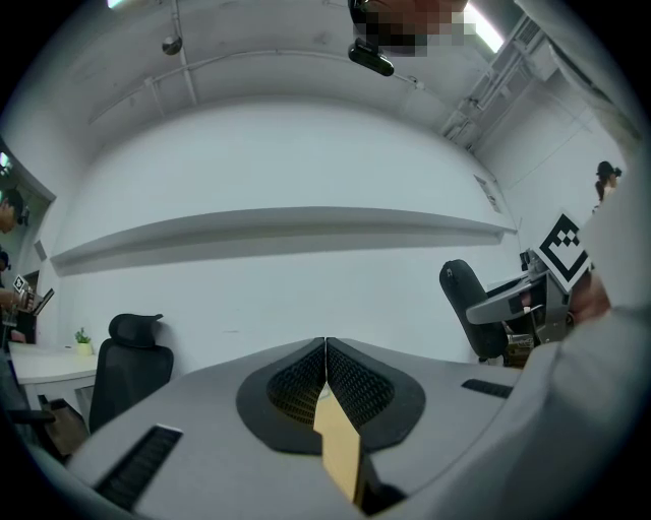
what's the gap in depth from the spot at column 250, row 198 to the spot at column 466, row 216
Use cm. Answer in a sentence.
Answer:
Relative to the spot at column 250, row 198, the spot at column 466, row 216 is further back by 31.5 cm.
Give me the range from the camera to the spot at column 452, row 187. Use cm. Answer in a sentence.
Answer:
From where the picture was taken, the spot at column 452, row 187 is about 102.9 cm away.
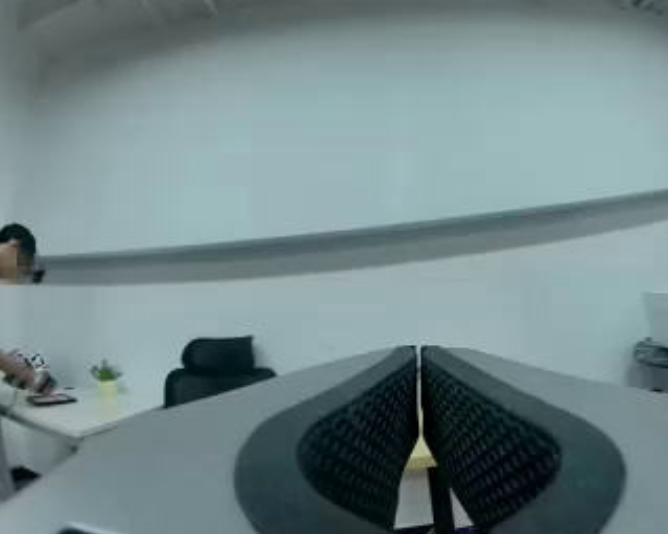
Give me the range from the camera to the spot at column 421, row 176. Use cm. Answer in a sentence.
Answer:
From where the picture was taken, the spot at column 421, row 176 is about 136.3 cm away.
